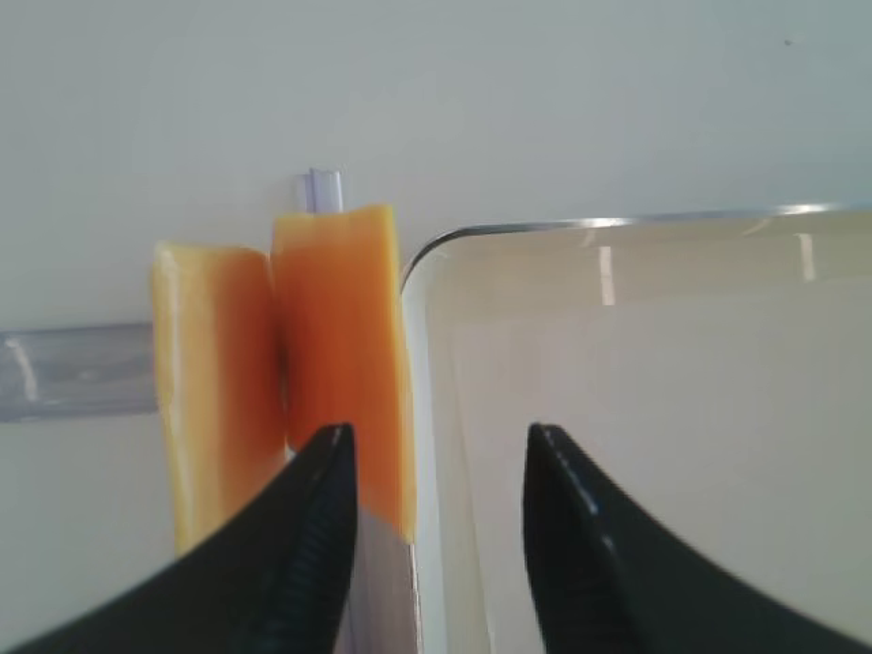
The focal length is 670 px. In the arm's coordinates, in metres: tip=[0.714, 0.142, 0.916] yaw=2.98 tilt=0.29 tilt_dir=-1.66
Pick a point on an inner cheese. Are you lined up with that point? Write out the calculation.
Inner cheese: pixel (342, 342)
Going straight down, the gripper lands at: (444, 344)
Gap right in the picture ≈ -0.027 m
Gap up in the picture ≈ 0.011 m
Picture right, in the arm's axes = (cos(yaw), sin(yaw)) = (cos(2.98), sin(2.98)) = (-0.987, 0.161)
Picture up, in the arm's axes = (-sin(yaw), cos(yaw)) = (-0.161, -0.987)
Move = gap right × picture right + gap up × picture up = -0.027 × (-0.987, 0.161) + 0.011 × (-0.161, -0.987) = (0.025, -0.015) m
Goal = tip + move = (0.714, 0.142) + (0.025, -0.015) = (0.739, 0.127) m
Length of the move = √(0.025² + (-0.015)²) = 0.029 m
Lined up (within 0.02 m)? 0.029 ≥ 0.02, so no
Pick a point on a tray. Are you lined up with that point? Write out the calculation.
Tray: pixel (654, 383)
Going straight down, the gripper lands at: (444, 344)
Gap right in the picture ≈ 0.078 m
Gap up in the picture ≈ -0.015 m
Picture right, in the arm's axes = (cos(yaw), sin(yaw)) = (cos(2.98), sin(2.98)) = (-0.987, 0.161)
Picture up, in the arm's axes = (-sin(yaw), cos(yaw)) = (-0.161, -0.987)
Move = gap right × picture right + gap up × picture up = 0.078 × (-0.987, 0.161) + (-0.015) × (-0.161, -0.987) = (-0.075, 0.027) m
Goal = tip + move = (0.714, 0.142) + (-0.075, 0.027) = (0.639, 0.169) m
Length of the move = √((-0.075)² + 0.027²) = 0.080 m
Lined up (within 0.02 m)? 0.080 ≥ 0.02, so no
